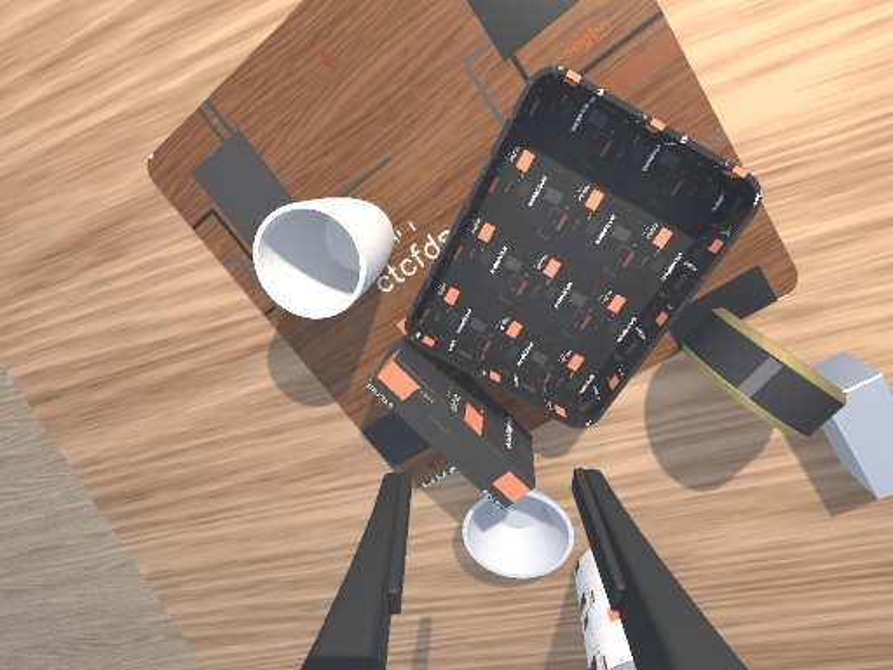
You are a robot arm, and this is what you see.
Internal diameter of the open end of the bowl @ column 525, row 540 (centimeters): 7.8
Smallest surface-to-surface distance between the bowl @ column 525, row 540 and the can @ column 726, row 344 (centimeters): 14.2
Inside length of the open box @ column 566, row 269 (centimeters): 17.2
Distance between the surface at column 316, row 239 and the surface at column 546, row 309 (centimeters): 16.5
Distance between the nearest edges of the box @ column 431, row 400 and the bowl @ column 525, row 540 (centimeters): 0.7
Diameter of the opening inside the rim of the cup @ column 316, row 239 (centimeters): 5.6
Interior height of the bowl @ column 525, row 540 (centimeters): 3.1
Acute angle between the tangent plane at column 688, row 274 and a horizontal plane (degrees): 90
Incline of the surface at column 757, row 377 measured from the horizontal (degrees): 31
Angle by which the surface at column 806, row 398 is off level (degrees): 3
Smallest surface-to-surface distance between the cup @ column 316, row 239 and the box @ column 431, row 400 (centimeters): 4.4
